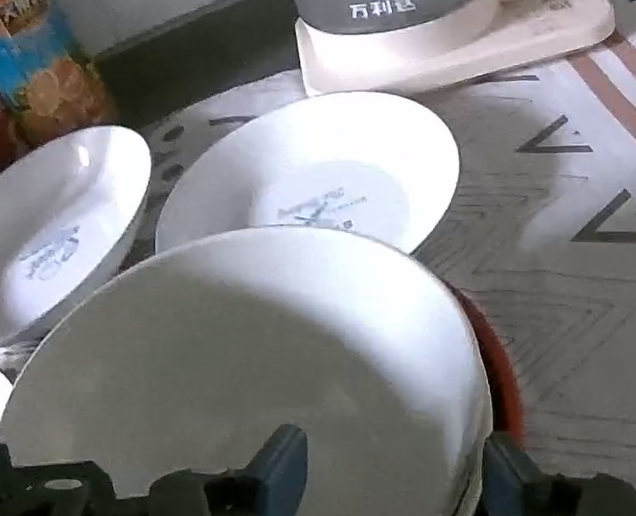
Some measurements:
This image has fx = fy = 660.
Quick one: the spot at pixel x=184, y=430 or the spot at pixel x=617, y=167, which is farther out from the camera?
The spot at pixel x=617, y=167.

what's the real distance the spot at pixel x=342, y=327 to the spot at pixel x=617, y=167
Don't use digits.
Two hundred twenty-four millimetres.

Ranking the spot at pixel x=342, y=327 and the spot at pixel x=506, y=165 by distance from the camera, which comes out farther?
The spot at pixel x=506, y=165.

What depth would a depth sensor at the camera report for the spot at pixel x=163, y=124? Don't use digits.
Five hundred twenty-four millimetres.

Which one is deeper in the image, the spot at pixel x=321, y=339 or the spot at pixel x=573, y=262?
The spot at pixel x=573, y=262.

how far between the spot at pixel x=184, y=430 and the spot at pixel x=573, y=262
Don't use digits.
Two hundred four millimetres.

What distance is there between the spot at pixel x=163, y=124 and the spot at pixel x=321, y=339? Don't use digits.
Three hundred seventy millimetres.

